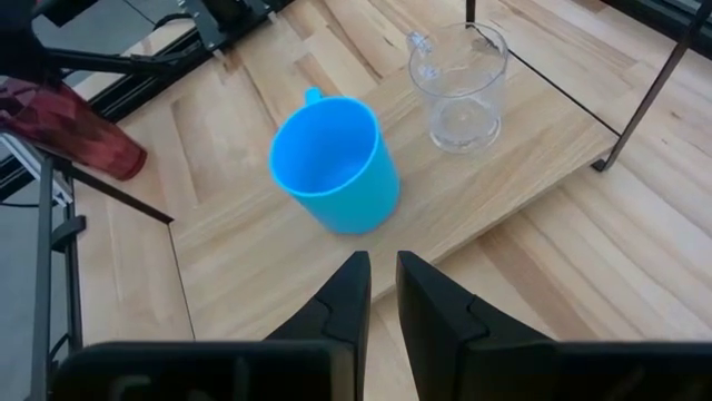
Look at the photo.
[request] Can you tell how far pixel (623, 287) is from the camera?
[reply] 28.5 cm
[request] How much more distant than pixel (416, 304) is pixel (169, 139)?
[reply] 46.1 cm
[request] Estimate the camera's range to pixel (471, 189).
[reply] 31.4 cm
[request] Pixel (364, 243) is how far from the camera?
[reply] 32.4 cm
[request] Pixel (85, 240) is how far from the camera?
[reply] 51.1 cm
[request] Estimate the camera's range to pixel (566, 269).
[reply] 30.3 cm
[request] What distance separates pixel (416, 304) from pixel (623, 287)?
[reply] 28.4 cm
